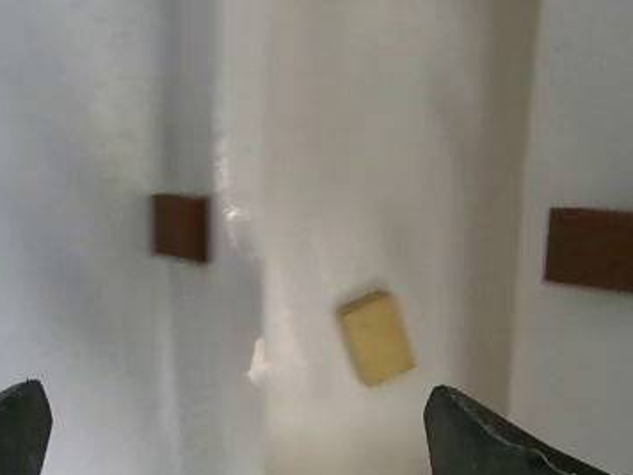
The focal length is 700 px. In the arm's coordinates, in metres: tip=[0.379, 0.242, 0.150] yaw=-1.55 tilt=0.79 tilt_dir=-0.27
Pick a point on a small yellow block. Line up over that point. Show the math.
Small yellow block: pixel (381, 356)
Spot straight below the gripper: (157, 322)
Error right in the image ≈ 0.090 m
Error up in the image ≈ -0.015 m
Image right, in the arm's axes = (cos(yaw), sin(yaw)) = (cos(-1.55), sin(-1.55)) = (0.021, -1.000)
Image up, in the arm's axes = (-sin(yaw), cos(yaw)) = (1.000, 0.021)
Move = error right × image right + error up × image up = 0.090 × (0.021, -1.000) + (-0.015) × (1.000, 0.021) = (-0.013, -0.090) m
Target = tip + move = (0.379, 0.242) + (-0.013, -0.090) = (0.366, 0.152) m
Length of the move = √((-0.013)² + (-0.090)²) = 0.091 m
Lined up before the move (within 0.02 m)? 0.091 ≥ 0.02, so no
